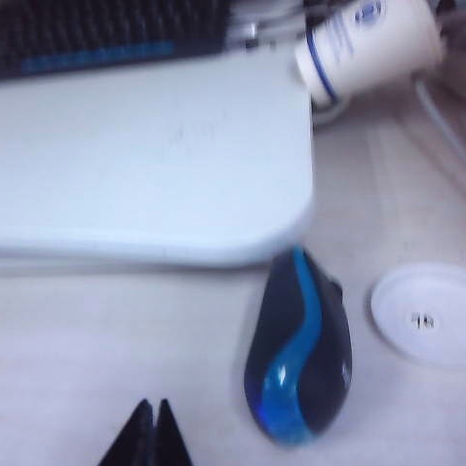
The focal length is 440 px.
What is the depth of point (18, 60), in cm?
52.0
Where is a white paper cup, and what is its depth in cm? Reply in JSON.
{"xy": [375, 41], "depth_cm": 31.3}
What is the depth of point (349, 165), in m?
0.36
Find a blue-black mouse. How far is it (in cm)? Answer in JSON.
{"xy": [297, 369], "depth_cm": 18.2}
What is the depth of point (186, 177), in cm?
29.7
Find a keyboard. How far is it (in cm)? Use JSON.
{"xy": [20, 38], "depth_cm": 54.6}
